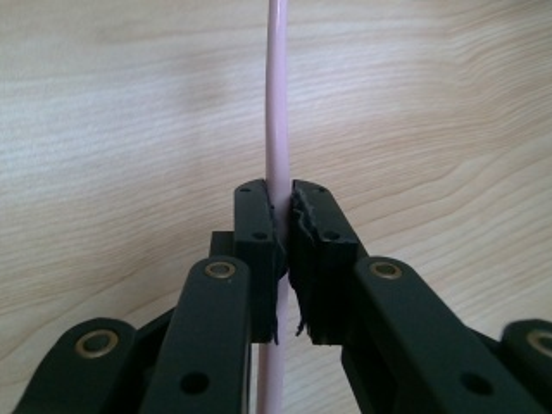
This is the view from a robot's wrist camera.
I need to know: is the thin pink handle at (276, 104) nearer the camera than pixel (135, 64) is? Yes
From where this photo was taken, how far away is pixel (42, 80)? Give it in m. Roughly 0.131 metres from the viewpoint.
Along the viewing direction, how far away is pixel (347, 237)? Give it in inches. 3.2 inches, roughly.
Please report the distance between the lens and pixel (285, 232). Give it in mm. Estimated at 101 millimetres.
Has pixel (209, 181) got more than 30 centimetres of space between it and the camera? No
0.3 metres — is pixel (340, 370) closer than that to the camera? Yes
